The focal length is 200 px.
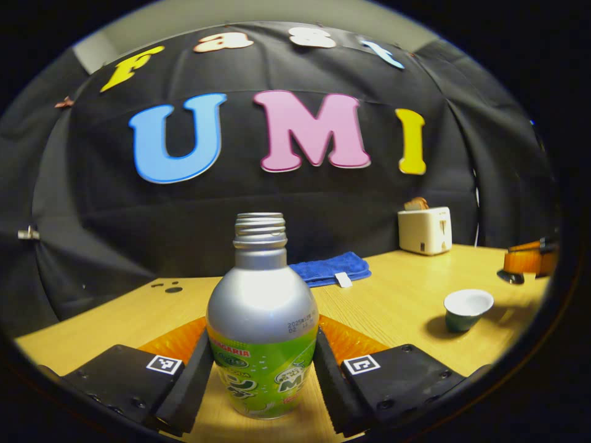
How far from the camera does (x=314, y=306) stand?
3.44 inches

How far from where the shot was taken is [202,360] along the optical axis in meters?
0.065

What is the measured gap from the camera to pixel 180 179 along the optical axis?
1.508 feet

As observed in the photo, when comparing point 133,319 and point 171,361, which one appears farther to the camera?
point 133,319

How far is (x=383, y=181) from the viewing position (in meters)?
0.612

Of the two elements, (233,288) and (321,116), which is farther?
(321,116)

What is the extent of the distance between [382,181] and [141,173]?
75.5 centimetres

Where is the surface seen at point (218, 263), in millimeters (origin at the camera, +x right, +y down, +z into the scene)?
(-219, 136, 528)

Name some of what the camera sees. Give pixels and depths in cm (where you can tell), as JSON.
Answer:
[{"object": "white-lined dark green teacup", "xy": [466, 309]}, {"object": "green label", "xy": [266, 366], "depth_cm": 6.7}]

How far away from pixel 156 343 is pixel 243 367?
4.7cm

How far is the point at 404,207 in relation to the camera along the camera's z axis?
2.143ft

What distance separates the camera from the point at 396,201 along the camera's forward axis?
0.639 m

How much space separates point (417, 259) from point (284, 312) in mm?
604

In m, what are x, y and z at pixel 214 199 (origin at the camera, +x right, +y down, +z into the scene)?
(-0.213, -0.069, 0.493)

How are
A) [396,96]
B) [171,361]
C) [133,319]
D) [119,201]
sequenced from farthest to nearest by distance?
[396,96] > [119,201] > [133,319] > [171,361]

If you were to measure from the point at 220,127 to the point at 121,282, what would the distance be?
2.133ft

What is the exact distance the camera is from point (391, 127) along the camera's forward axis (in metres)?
0.585

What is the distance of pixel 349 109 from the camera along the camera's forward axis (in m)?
0.524
